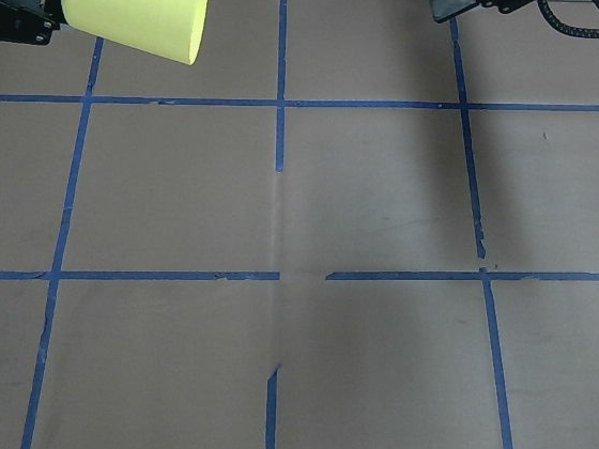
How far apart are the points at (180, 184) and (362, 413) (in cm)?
34.4
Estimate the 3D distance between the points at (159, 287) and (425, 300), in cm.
29.9
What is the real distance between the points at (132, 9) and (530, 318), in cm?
57.5
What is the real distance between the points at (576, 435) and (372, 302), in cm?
25.3
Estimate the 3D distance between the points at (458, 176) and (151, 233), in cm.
37.9
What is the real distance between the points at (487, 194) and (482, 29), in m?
0.26
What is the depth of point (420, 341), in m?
0.82
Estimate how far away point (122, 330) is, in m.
0.81
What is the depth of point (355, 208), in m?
0.90
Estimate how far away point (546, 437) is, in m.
0.78
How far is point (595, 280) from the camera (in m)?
0.87
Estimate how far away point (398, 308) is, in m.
0.84
